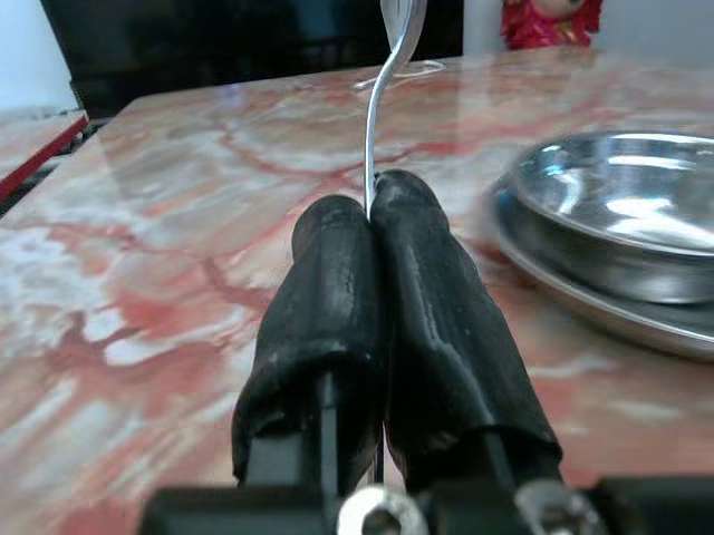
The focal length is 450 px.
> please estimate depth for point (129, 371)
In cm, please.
21.8 centimetres
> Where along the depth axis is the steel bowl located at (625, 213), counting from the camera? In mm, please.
257 millimetres
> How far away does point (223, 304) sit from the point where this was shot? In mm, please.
256 millimetres
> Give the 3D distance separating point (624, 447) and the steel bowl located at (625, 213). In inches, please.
5.8 inches
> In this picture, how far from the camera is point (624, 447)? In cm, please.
16.0 centimetres
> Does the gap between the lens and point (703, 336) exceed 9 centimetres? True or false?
true
